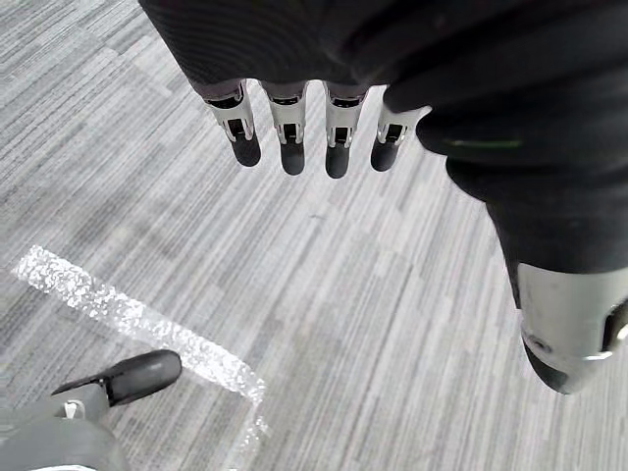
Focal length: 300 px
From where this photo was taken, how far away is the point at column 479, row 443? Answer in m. 0.762 m from the camera.
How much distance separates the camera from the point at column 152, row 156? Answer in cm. It's roughly 56.1 cm from the lens.
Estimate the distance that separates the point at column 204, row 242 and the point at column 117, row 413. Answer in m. Somewhere around 0.298 m.
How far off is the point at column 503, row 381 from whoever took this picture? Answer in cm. It's about 83.8 cm away.
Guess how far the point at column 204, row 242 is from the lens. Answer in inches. About 22.1 in.
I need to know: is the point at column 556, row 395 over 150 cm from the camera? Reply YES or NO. NO.
